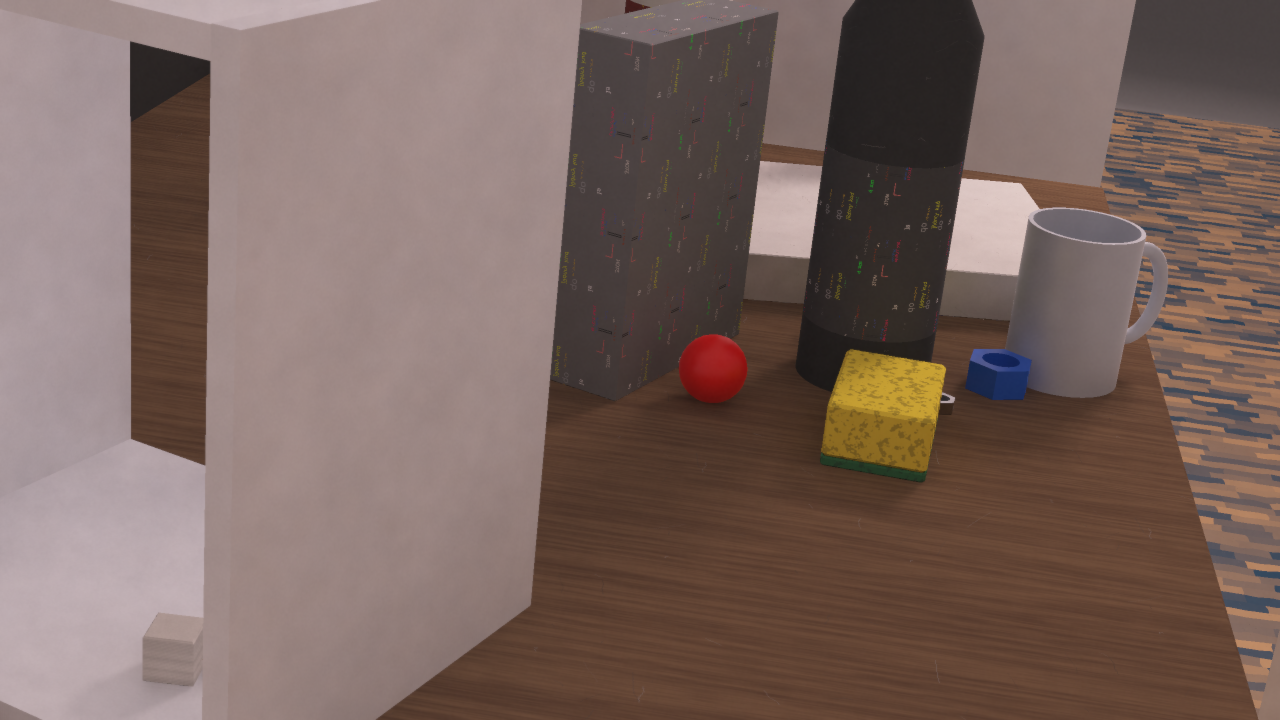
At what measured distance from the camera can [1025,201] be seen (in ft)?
5.137

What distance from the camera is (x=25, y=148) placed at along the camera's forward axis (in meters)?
0.920

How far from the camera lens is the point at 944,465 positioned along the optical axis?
1.147 metres

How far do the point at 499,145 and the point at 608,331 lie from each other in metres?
0.383

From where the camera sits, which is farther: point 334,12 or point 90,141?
point 90,141

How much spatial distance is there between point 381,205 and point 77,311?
311mm

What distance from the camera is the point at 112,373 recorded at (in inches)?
40.06

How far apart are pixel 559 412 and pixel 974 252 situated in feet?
1.345

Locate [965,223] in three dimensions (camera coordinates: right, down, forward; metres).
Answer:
(0.253, -0.106, 1.492)

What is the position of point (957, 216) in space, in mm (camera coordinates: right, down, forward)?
(249, -113, 1507)

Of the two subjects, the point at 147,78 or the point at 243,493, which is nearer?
the point at 243,493

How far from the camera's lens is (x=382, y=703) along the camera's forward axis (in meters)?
0.838

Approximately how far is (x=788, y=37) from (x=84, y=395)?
1.022 metres

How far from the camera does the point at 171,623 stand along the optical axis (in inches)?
32.56

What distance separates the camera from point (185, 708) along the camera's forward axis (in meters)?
0.807

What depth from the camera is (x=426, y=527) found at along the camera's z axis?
2.728ft

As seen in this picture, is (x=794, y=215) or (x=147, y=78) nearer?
(x=794, y=215)
